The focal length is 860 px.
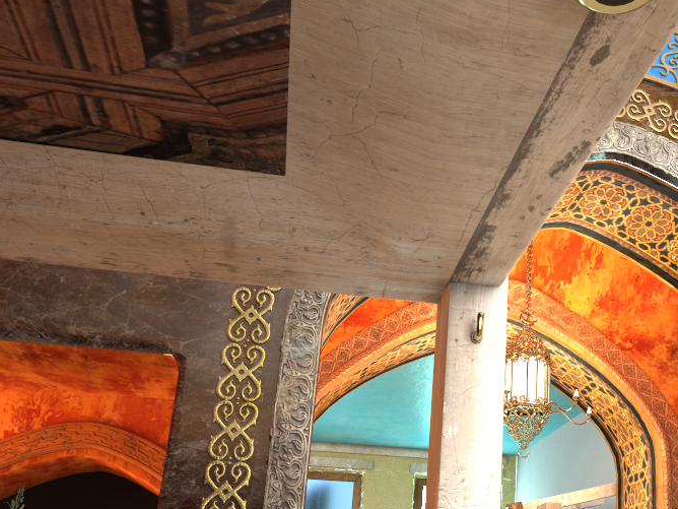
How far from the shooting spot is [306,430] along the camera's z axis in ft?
16.0

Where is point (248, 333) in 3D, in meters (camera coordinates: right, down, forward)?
(-0.51, 0.47, 5.20)

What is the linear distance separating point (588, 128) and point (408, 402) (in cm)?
1092

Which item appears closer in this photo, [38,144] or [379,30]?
[379,30]

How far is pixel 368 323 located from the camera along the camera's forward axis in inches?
340

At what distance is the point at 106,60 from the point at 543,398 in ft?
19.0

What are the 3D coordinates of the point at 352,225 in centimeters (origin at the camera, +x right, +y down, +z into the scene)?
(5, -9, 284)

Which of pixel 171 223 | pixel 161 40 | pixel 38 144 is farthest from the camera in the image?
pixel 171 223

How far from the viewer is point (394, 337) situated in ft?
28.0

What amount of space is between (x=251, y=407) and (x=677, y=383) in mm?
5427

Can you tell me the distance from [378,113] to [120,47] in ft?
2.04

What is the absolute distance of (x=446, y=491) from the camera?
2.81 meters

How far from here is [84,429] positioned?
8.05m

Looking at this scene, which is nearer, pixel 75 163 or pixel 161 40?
pixel 161 40

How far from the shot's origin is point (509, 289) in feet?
28.5

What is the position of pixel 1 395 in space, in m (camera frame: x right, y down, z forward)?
(-2.93, 1.28, 8.15)

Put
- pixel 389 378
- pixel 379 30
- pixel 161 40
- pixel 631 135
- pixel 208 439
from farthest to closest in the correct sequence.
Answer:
pixel 389 378
pixel 631 135
pixel 208 439
pixel 161 40
pixel 379 30

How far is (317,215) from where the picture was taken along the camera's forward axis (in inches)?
112

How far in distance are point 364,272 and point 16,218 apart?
1.11m

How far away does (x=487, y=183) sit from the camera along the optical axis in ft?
7.94

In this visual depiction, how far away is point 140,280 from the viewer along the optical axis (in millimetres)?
5280

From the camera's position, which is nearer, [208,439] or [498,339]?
[498,339]

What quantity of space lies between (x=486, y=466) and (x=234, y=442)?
2.38 m
